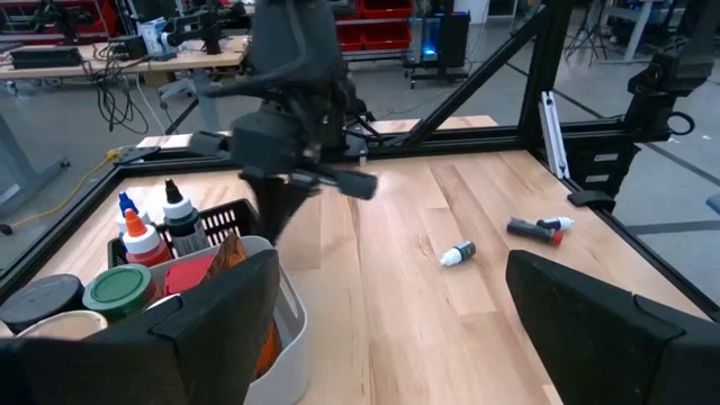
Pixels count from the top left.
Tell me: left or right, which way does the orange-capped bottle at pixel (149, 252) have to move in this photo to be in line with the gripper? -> Right
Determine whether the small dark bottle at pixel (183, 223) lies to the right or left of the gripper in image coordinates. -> Left
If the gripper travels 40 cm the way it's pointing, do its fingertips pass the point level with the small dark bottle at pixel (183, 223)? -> Yes
